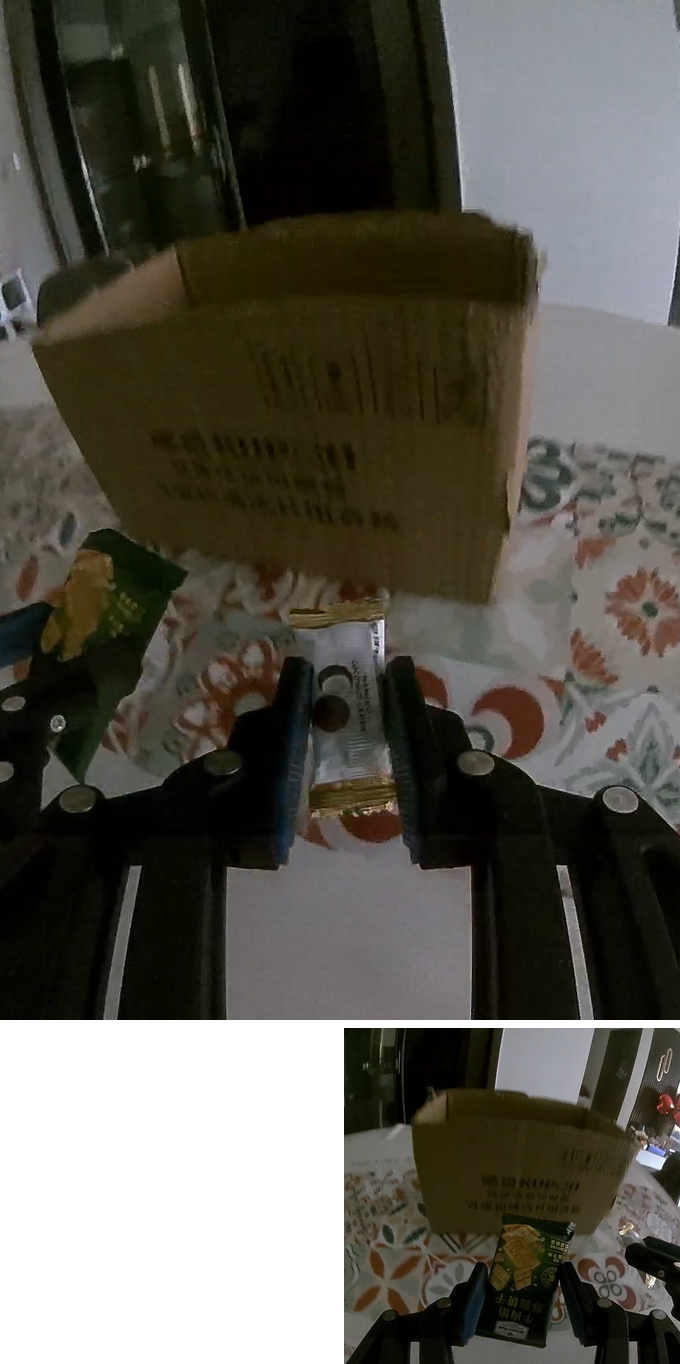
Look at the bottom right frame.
the green cracker packet at pixel [526, 1280] range from camera:
4.1 inches
more distant: the point at [381, 1288] or the point at [655, 1195]:
the point at [655, 1195]
the patterned bench at pixel [378, 1271] depth estimate:
7.2 inches
distance between the open cardboard box at pixel [526, 1168] and the green cracker packet at pixel [526, 1280]:
4.2 inches
the point at [509, 1223] distance from lens:
4.8 inches
real distance the point at [547, 1097] to the point at [515, 1322]:
55.4 inches
the open cardboard box at pixel [526, 1168] camera range:
7.1 inches
